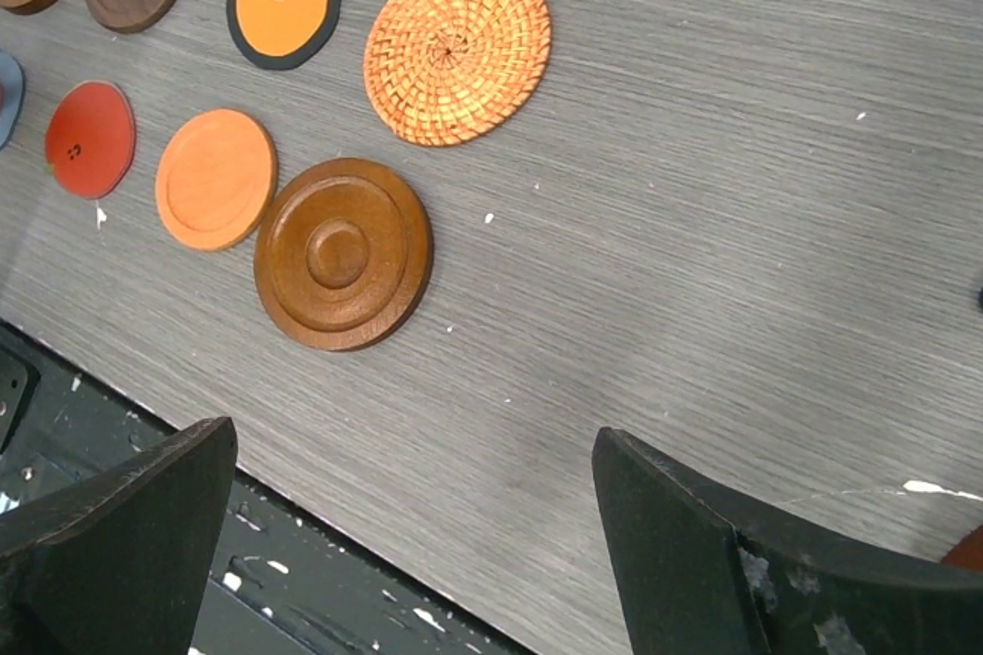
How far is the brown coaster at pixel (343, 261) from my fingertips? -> I estimate 0.237 m.
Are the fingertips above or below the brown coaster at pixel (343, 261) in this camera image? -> In the camera image, the fingertips are below the brown coaster at pixel (343, 261).
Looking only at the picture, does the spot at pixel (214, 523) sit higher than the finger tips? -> No.
